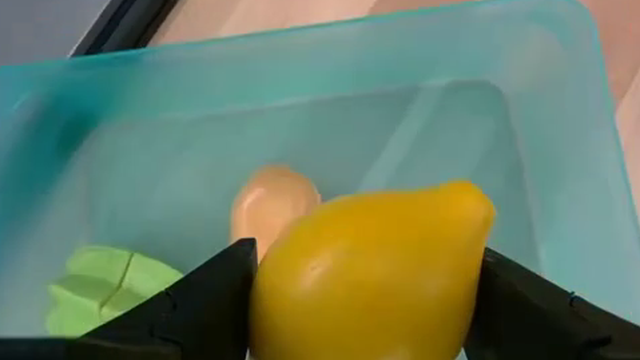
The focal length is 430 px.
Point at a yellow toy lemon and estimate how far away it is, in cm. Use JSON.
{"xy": [368, 291], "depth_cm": 7.5}
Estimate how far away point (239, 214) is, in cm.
18.1
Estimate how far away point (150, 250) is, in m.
0.224
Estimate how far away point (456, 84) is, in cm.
23.1
